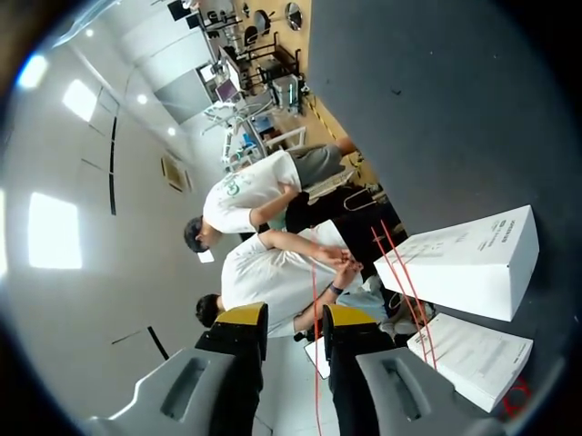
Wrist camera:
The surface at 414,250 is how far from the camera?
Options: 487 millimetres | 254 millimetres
254 millimetres
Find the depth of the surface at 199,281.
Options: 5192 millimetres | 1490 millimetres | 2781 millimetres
2781 millimetres
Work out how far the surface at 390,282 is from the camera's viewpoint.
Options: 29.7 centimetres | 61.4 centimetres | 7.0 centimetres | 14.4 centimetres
29.7 centimetres
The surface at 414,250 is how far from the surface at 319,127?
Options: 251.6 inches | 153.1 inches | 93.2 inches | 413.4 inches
93.2 inches
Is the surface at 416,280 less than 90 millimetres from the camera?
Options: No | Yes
No
